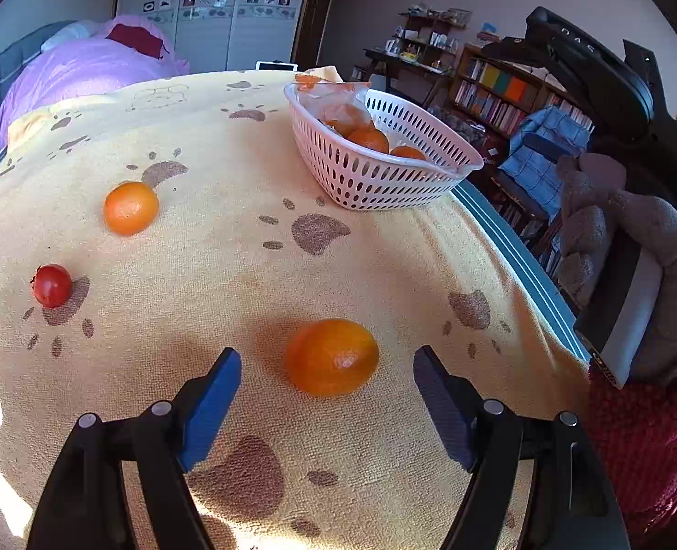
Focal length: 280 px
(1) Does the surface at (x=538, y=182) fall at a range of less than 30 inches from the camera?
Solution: no
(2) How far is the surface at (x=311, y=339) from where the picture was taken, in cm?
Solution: 11.9 centimeters from the camera.
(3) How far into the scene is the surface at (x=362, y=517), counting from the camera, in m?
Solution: Roughly 0.094 meters.
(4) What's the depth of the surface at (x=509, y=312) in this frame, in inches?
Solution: Its depth is about 8.2 inches.
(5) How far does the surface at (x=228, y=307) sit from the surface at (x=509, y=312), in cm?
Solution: Best guess: 21.6 centimeters.
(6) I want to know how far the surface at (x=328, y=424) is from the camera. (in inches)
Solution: 4.9 inches from the camera.
